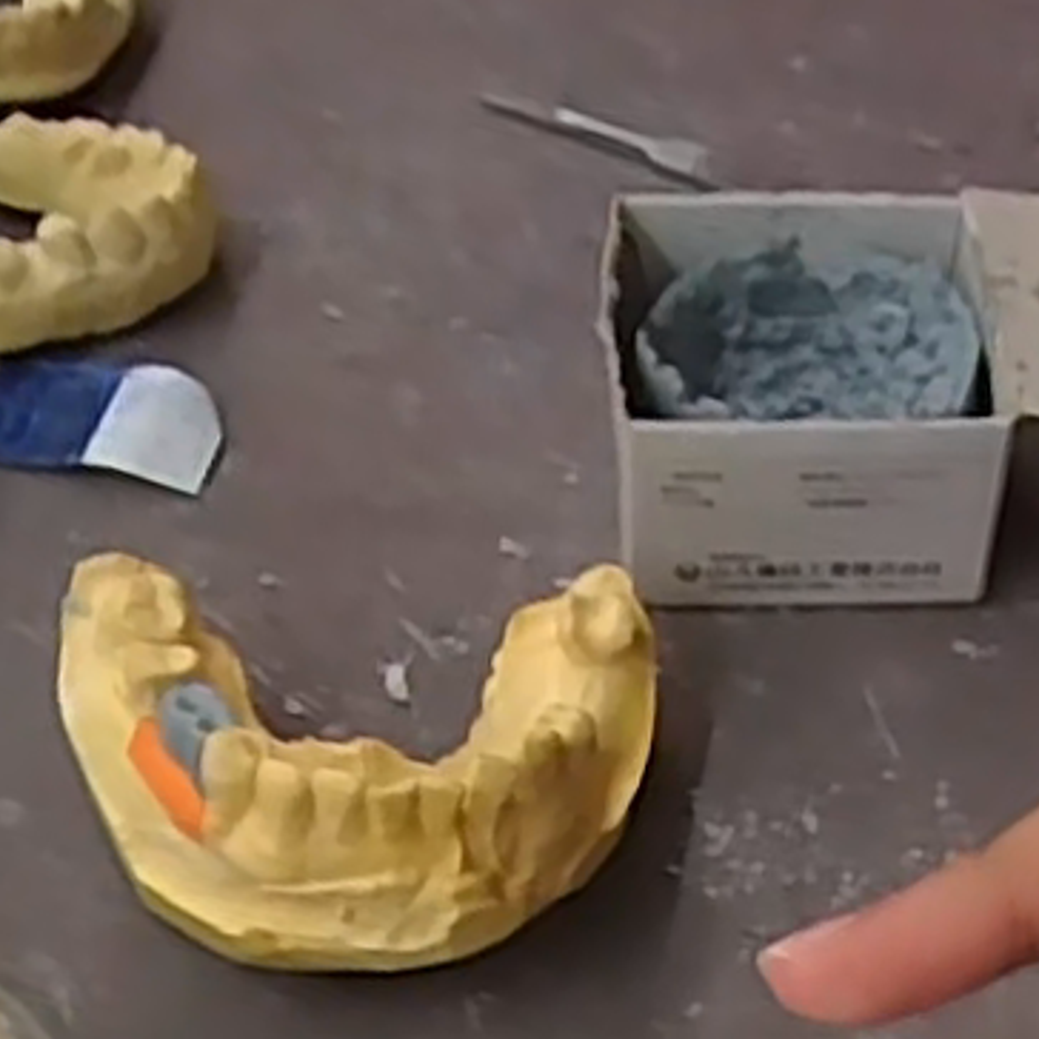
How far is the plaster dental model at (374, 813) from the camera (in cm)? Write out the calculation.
Opposite edges: (56, 707), (658, 707)
Real size ~ 7.4 cm
Apparent size = 658 - 56 = 602 px
Focal length ~ 1820 px
Depth = focal length * real size / apparent size = 1820 * 7.4 / 602 = 22.4 cm
